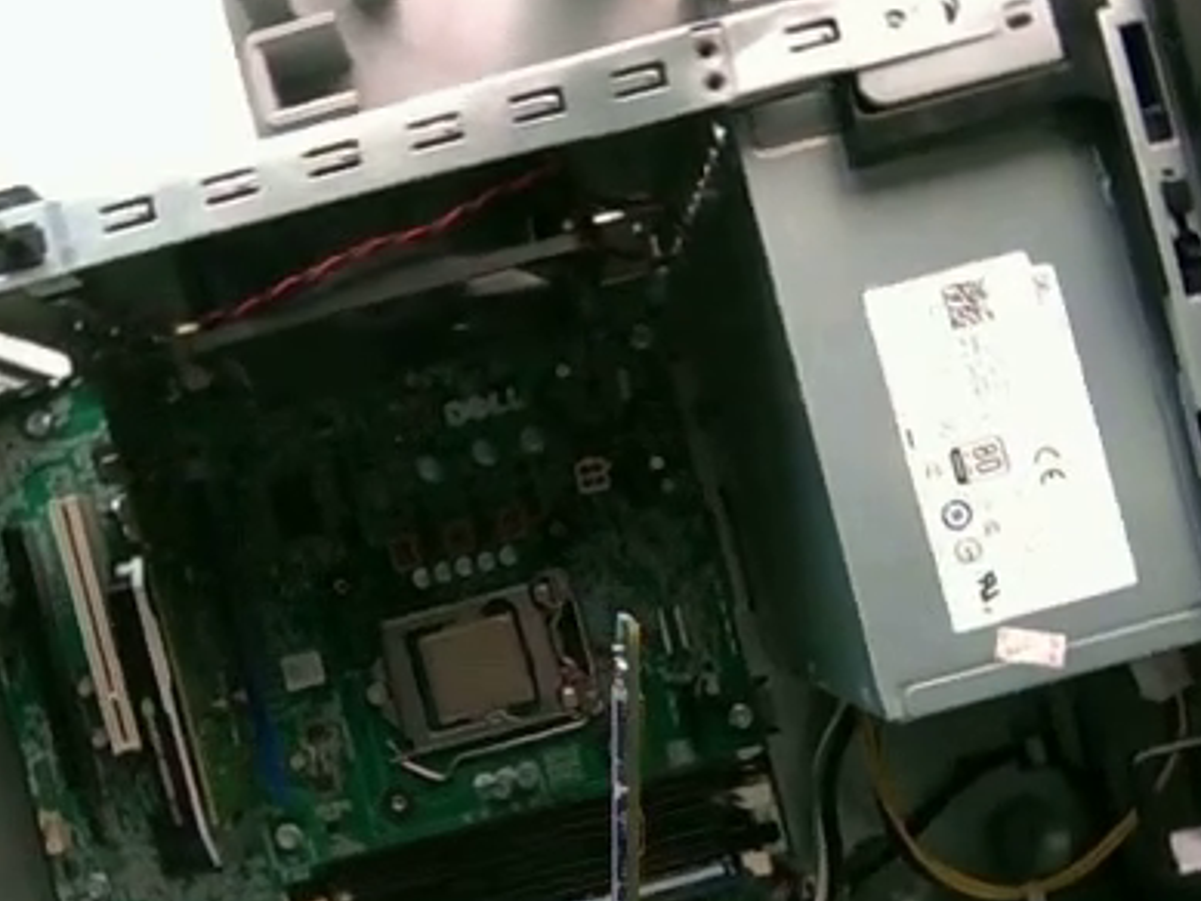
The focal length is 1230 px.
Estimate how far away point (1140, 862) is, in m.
0.394
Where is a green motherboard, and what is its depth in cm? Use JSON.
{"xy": [304, 612], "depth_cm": 41.0}
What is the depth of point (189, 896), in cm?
40.9
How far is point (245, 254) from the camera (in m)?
0.266
